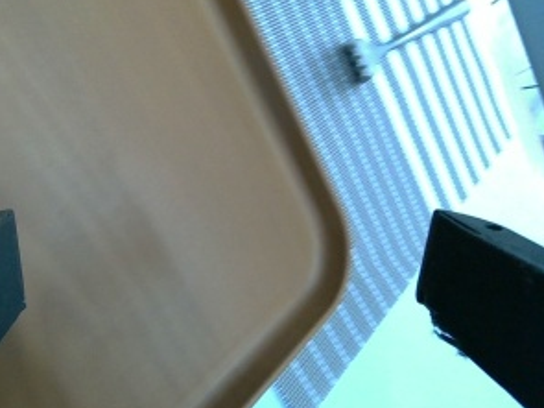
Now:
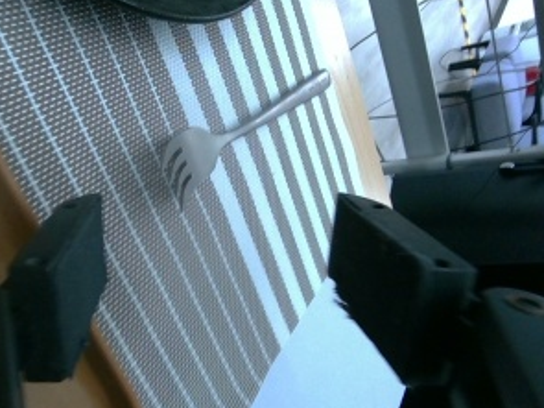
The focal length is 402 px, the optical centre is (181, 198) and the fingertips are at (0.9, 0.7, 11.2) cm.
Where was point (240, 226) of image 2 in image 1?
[399, 121]
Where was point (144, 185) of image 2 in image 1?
[329, 77]
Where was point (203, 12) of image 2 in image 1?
out of view
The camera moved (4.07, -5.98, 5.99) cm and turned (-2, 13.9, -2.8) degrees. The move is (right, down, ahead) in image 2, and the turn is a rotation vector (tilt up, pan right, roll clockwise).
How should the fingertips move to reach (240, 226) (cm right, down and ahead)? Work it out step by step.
Same point in image 1: (399, 121)
Lens distortion: small
Without the rotation = (399, 121) rotated by (2, -13.9, 2.8) degrees = (290, 122)
Shift in y = 122 - 226 = -104 px
Pixels from centre = 122 - 198 = -76 px
Depth = (focal length · move down - pixels from centre · move ahead) / shift = (402 · (-5.98) - (-76) · 5.99) / (-104) = (-2403.96 - (-455.24)) / (-104) = -1948.72 / (-104) = 18.7 cm
Right of the camera = (x - centre x) · depth / focal length = (240 - 181) · 18.7 / 402 = 2.7 cm
Down from the camera = (y - centre y) · depth / focal length = (226 - 198) · 18.7 / 402 = 1.3 cm
Offset = (right, down, depth) - fingertips = (2.7, 1.3, 18.7) - (0.9, 0.7, 11.2) = (1.8, 0.6, 7.5) cm
Would closing now pinch that exact spot? no
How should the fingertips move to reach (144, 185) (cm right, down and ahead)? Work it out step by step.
Same point in image 1: (329, 77)
Lens distortion: small
Without the rotation = (329, 77) rotated by (2, -13.9, 2.8) degrees = (232, 74)
Shift in y = 74 - 185 = -111 px
Pixels from centre = 74 - 198 = -124 px
Depth = (focal length · move down - pixels from centre · move ahead) / shift = (402 · (-5.98) - (-124) · 5.99) / (-111) = (-2403.96 - (-742.76)) / (-111) = -1661.2 / (-111) = 15.0 cm
Right of the camera = (x - centre x) · depth / focal length = (144 - 181) · 15.0 / 402 = -1.4 cm
Down from the camera = (y - centre y) · depth / focal length = (185 - 198) · 15.0 / 402 = -0.5 cm
Offset = (right, down, depth) - fingertips = (-1.4, -0.5, 15.0) - (0.9, 0.7, 11.2) = (-2.3, -1.2, 3.8) cm
Would closing now pinch that exact spot? no
